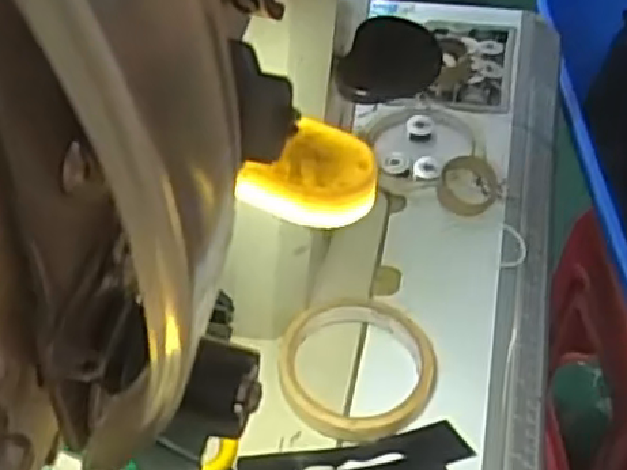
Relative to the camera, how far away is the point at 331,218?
0.812 ft

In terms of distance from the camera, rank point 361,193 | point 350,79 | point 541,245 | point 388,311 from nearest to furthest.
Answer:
point 361,193
point 350,79
point 388,311
point 541,245

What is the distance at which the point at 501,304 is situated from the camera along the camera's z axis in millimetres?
572

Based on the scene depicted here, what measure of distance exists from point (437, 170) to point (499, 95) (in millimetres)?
110

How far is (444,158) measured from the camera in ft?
2.094

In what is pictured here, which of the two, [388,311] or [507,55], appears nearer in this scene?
[388,311]

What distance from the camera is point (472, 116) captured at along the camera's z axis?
69.4cm

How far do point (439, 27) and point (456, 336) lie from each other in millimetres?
326

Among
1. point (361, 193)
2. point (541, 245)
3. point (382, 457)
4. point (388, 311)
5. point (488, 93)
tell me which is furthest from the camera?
point (488, 93)

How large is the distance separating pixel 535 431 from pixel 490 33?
375mm

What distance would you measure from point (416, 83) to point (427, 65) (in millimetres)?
12

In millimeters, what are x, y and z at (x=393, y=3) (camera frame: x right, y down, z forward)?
(73, -209, 813)

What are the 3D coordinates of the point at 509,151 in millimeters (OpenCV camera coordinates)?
(147, -63, 669)

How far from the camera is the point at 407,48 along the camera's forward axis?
0.427 metres

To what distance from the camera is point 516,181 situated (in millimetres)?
652

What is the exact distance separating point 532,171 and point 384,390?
219 mm

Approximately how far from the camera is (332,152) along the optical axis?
255 mm

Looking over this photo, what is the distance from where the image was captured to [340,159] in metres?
0.254

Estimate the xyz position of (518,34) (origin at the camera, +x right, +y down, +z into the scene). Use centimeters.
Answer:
(17.5, -17.1, 76.0)

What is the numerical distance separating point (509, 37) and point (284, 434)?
0.418 meters

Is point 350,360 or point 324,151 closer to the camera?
point 324,151

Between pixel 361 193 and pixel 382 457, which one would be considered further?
pixel 382 457

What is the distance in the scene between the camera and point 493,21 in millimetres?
777
